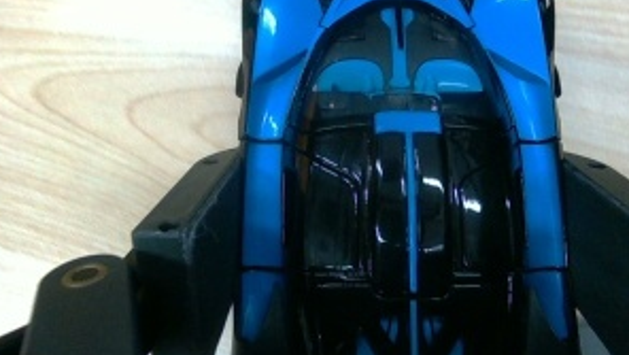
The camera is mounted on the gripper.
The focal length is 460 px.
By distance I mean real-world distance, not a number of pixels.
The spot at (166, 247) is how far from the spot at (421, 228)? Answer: Roughly 39mm.
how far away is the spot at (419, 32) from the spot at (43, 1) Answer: Roughly 125mm.
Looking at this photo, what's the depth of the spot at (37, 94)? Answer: Roughly 143mm.
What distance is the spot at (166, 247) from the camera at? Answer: Roughly 64mm.
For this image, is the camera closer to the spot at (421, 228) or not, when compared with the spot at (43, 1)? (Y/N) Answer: Y.
